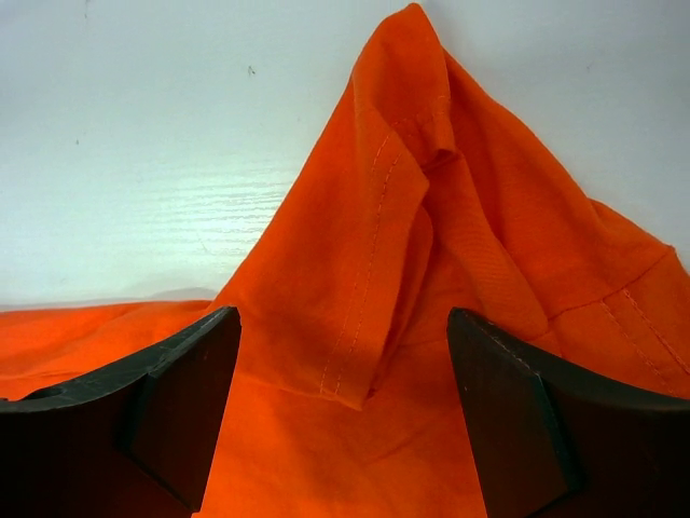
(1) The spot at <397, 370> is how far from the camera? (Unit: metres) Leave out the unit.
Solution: 0.167
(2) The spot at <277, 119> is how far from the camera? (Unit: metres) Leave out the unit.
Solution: 0.185
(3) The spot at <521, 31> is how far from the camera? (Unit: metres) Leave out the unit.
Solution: 0.160
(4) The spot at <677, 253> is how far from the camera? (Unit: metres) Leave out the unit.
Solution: 0.144
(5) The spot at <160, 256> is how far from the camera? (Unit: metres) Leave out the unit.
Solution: 0.200
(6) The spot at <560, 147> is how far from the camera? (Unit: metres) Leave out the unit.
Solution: 0.155
